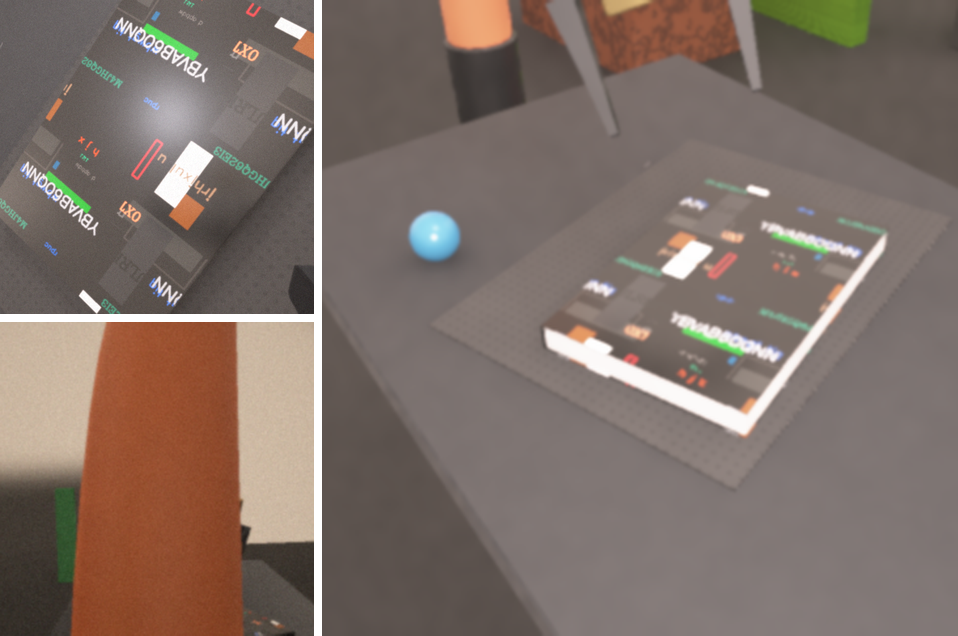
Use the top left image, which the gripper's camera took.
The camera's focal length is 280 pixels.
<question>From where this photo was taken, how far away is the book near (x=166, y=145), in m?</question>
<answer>0.197 m.</answer>
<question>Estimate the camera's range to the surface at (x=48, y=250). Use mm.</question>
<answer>It's about 212 mm away.</answer>
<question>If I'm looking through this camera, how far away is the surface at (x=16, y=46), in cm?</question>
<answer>Around 25.7 cm.</answer>
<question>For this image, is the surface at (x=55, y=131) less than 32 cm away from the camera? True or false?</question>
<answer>True.</answer>
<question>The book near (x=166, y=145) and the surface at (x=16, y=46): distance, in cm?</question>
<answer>It's about 18.0 cm.</answer>
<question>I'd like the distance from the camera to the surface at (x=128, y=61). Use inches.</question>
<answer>I'd say 8.2 in.</answer>
